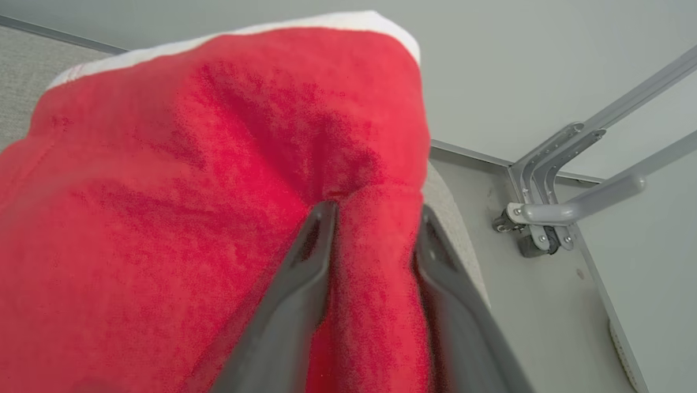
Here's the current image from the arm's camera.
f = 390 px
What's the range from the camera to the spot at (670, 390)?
0.616 m.

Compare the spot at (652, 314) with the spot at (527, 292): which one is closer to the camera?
The spot at (652, 314).

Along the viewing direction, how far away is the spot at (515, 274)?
0.790 m.

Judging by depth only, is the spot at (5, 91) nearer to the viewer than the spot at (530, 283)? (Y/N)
Y.

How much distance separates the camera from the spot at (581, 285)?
0.857 m.

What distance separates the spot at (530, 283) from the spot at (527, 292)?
0.022 m.

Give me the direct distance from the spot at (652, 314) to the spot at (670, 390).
0.128 m.

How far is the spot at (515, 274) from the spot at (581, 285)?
0.204 m.

